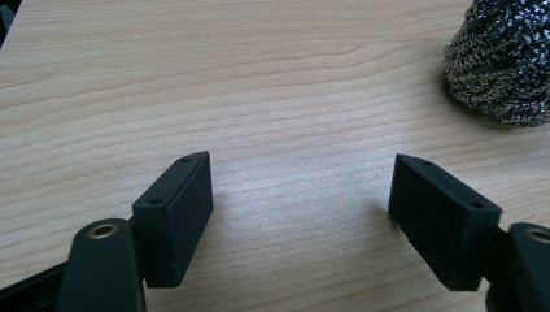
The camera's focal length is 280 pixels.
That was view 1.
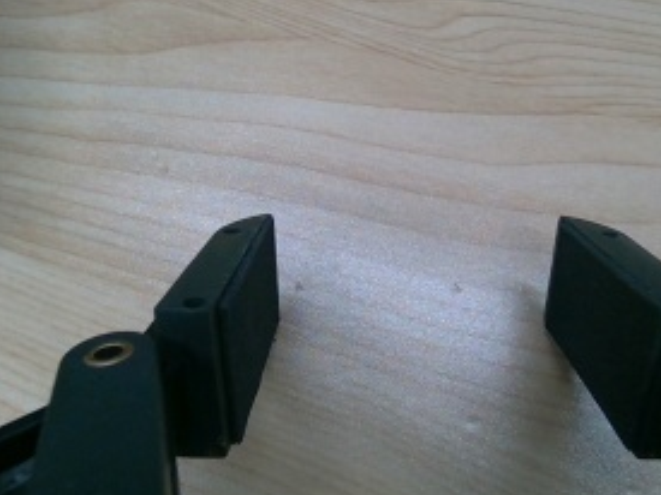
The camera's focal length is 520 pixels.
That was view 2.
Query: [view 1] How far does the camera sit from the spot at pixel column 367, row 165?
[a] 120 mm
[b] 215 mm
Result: a
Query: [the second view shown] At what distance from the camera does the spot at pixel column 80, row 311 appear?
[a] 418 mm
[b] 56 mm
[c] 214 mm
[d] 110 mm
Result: d
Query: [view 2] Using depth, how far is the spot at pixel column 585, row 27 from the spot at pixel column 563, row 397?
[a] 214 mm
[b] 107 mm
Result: b
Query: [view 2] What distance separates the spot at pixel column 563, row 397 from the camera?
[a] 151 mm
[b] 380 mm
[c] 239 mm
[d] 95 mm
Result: d
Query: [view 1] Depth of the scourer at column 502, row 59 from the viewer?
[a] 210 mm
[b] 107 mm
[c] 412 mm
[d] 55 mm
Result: b
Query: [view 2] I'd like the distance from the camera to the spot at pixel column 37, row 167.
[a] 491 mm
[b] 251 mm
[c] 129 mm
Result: c
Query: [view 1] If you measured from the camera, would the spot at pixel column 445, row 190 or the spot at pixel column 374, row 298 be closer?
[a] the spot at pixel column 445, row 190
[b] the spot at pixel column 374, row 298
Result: a
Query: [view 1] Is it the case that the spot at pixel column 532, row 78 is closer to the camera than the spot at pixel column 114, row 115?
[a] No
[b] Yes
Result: b
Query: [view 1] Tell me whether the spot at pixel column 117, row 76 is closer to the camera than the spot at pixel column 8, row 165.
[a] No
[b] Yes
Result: a
